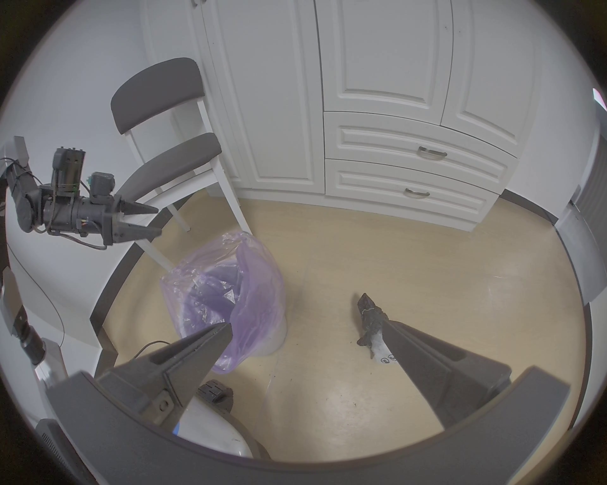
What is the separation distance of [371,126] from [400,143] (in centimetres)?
11.8

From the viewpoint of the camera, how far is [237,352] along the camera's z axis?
0.20 m

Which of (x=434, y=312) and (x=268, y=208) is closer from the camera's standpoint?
(x=434, y=312)

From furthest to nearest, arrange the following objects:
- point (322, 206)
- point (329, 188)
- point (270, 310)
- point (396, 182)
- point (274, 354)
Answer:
point (322, 206)
point (329, 188)
point (396, 182)
point (274, 354)
point (270, 310)

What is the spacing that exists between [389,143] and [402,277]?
0.48 metres

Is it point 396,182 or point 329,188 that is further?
point 329,188

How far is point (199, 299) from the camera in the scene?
1.080ft

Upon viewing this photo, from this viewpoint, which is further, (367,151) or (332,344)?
(367,151)

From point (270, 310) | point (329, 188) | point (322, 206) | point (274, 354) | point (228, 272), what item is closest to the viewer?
point (270, 310)

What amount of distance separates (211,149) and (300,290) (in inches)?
19.91

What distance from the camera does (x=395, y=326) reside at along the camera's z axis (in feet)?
0.25

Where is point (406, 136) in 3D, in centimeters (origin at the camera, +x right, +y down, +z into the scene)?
(35.3, -36.4, 43.4)

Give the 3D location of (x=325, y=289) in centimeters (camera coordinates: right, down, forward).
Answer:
(7.9, 15.9, 55.1)

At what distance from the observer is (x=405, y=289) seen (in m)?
0.51

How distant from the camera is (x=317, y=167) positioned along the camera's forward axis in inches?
25.56

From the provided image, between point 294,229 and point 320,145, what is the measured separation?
0.37m

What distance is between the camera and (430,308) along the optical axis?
451 millimetres

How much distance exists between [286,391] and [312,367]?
0.10m

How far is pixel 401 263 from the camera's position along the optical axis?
57.6 cm

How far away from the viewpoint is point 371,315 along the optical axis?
37.8 cm

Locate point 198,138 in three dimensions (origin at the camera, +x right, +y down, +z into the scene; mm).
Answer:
(-392, -396, 481)

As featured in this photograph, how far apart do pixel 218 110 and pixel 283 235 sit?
627mm

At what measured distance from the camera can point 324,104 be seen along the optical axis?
441 millimetres
